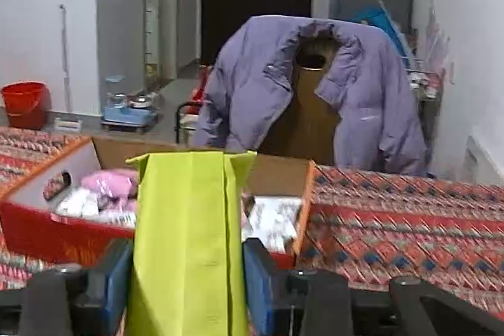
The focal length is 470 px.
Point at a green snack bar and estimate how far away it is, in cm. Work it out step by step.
Pixel: (185, 251)
Endpoints: (133, 263), (242, 265)
Size in pixels = sqrt((242 - 133)**2 + (265 - 263)**2) = 109 px
True size ~ 2.8 cm
Depth = focal length * true size / size in pixels = 470 * 2.8 / 109 = 12.1 cm
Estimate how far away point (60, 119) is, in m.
3.194
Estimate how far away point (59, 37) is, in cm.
302.8
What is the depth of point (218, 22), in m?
4.914
